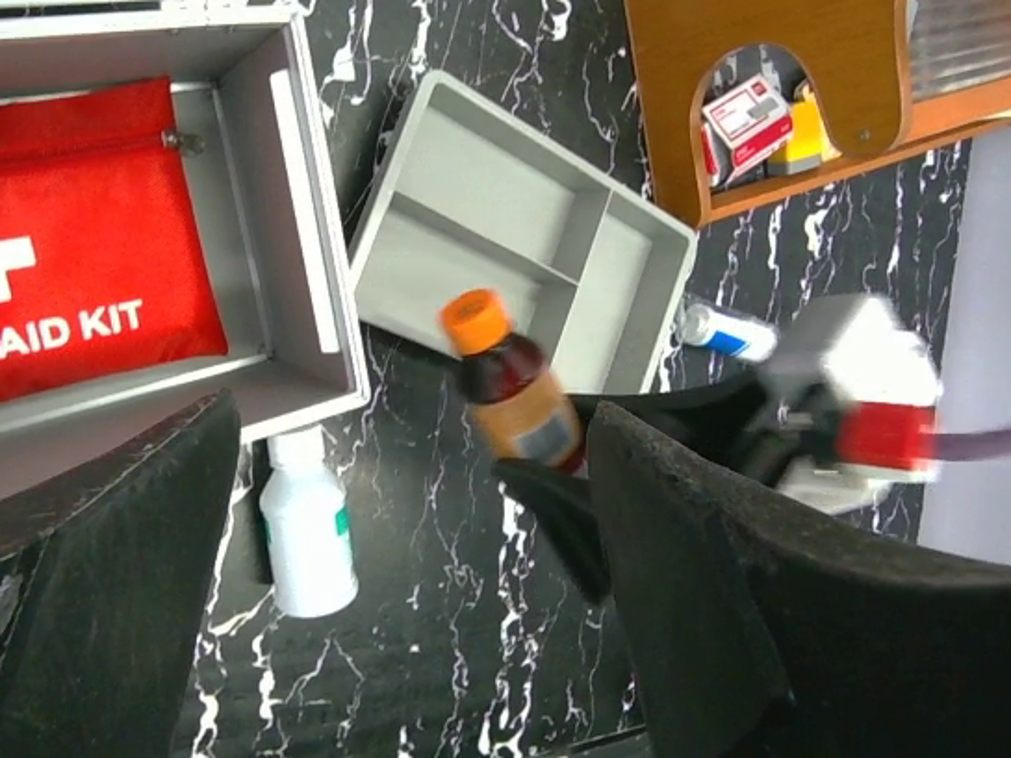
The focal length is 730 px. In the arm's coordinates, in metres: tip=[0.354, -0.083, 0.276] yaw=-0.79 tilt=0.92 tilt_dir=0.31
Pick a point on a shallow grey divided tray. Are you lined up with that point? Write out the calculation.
Shallow grey divided tray: pixel (524, 230)
Going straight down, the gripper lands at: (178, 324)
Gap right in the picture ≈ 0.225 m
Gap up in the picture ≈ 0.048 m
Picture right, in the arm's axes = (cos(yaw), sin(yaw)) = (cos(-0.79), sin(-0.79)) = (0.704, -0.710)
Picture up, in the arm's axes = (-sin(yaw), cos(yaw)) = (0.710, 0.704)
Move = gap right × picture right + gap up × picture up = 0.225 × (0.704, -0.710) + 0.048 × (0.710, 0.704) = (0.192, -0.126) m
Target = tip + move = (0.354, -0.083) + (0.192, -0.126) = (0.546, -0.209) m
Distance to move = √(0.192² + (-0.126)²) = 0.230 m
Lined up (within 0.02 m)? 0.230 ≥ 0.02, so no
